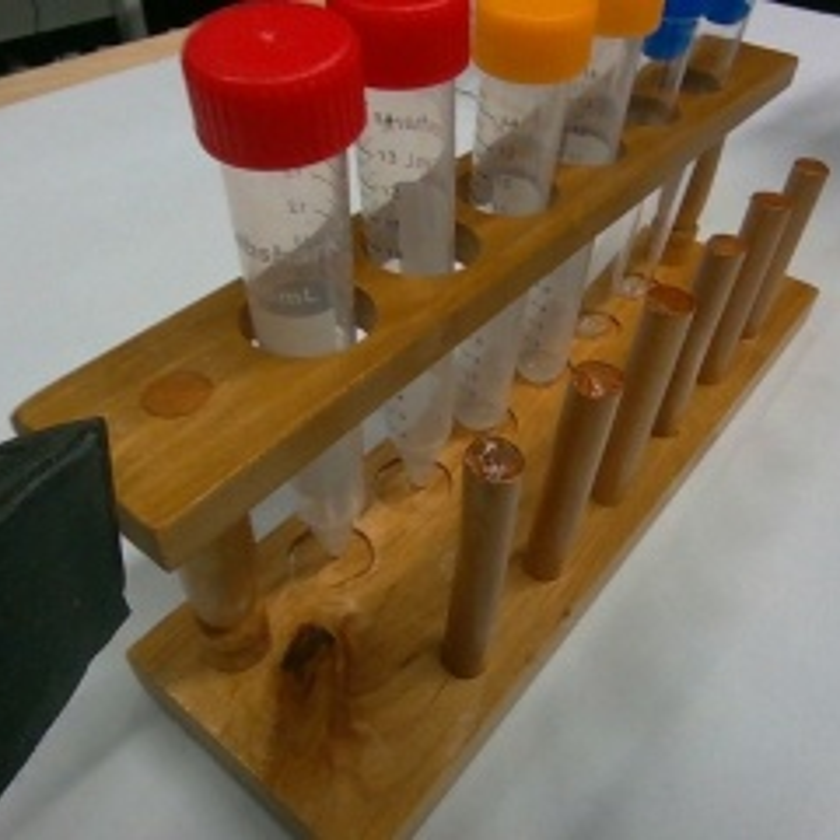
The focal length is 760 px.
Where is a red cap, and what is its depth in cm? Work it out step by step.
Location: (274, 68)
Edge pixels: (189, 93), (363, 77)
Size in pixels = √((363 - 189)² + (93 - 77)²) = 175 px
True size ≈ 2.0 cm
Distance = focal length × true size / size in pixels = 760 × 2.0 / 175 = 8.7 cm
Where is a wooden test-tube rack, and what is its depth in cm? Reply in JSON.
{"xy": [341, 722], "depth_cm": 14.6}
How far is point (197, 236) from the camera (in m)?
0.307
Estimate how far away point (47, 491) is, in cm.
7.0
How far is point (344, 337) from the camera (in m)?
0.119
